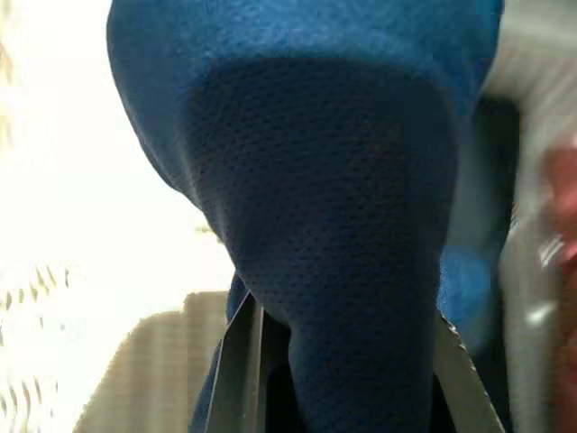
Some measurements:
**Can you tell me which is farther away, the point at x=499, y=163 or the point at x=100, y=403?**
It's the point at x=499, y=163.

**Quick one: depth of the point at x=354, y=140?**
Approximately 0.067 meters.

**Checking: how far is the point at x=550, y=336 from my camera right now?**
It's 0.213 meters away.

**camera to the point at x=129, y=271 longer than camera to the point at x=295, y=116?**
yes

**Tell me if the point at x=329, y=222 is nearer to the camera than 0.04 meters.**
no

**Could you tell me how far apart the point at x=354, y=140 and the point at x=550, y=336 really are?**
That's roughly 0.226 meters.

